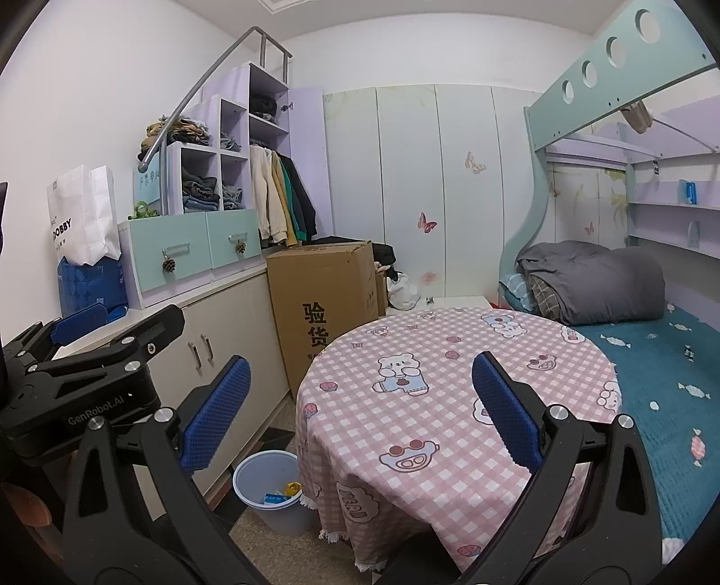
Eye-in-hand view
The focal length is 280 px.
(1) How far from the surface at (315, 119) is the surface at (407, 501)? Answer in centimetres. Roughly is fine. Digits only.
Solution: 198
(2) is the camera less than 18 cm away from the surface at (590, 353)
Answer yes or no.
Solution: No.
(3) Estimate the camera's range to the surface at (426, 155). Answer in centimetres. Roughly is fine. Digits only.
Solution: 163
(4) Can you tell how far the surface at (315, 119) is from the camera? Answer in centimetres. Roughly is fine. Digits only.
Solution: 165
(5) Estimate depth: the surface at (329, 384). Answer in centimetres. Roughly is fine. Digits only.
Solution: 43
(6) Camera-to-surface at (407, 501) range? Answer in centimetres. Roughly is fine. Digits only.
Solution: 21
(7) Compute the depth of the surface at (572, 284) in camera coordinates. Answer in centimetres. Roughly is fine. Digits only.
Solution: 101
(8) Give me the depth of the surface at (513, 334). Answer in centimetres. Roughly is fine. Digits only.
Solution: 52
